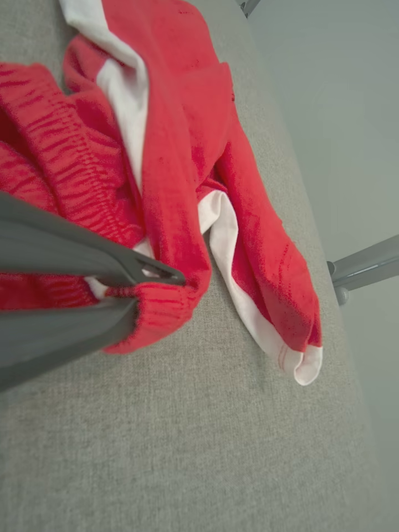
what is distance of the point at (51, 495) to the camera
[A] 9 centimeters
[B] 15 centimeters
[A] 9 centimeters
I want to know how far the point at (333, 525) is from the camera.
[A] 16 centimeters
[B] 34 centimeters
[A] 16 centimeters
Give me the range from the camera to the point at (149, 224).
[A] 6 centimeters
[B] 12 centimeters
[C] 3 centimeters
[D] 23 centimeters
[B] 12 centimeters
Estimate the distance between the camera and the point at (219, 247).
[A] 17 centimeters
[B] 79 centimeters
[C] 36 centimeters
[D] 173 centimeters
[A] 17 centimeters
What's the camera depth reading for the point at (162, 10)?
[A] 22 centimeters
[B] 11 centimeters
[A] 22 centimeters
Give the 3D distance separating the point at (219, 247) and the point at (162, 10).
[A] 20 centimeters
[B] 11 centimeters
[A] 20 centimeters
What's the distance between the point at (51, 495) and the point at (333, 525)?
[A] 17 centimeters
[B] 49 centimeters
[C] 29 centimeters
[A] 17 centimeters
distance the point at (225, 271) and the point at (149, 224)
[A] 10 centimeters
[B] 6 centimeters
[B] 6 centimeters
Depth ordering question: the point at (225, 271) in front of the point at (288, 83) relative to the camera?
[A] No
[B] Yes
[B] Yes
